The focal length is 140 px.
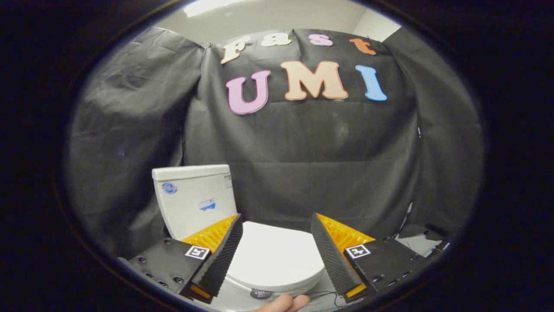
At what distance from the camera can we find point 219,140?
806 mm

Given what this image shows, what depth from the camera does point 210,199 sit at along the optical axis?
502 mm

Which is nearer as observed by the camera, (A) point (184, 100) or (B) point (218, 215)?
(B) point (218, 215)

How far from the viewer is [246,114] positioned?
2.535ft

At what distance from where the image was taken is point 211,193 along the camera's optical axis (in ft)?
1.691

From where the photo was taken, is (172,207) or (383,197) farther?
(383,197)

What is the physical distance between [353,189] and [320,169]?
0.225 metres

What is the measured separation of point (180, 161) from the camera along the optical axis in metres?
0.748

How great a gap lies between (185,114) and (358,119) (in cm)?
112.7

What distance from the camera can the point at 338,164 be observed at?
2.312ft

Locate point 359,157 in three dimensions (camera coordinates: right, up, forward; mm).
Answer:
(427, 23, 691)

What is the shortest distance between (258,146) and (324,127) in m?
0.373

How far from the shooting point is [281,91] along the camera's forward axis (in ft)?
2.285

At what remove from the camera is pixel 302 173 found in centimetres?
73.0

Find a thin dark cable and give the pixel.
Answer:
(322, 295)

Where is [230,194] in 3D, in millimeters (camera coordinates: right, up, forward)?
(-230, -173, 615)

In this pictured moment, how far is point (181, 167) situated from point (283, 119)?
0.562 metres

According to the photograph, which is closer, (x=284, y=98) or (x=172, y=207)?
(x=172, y=207)
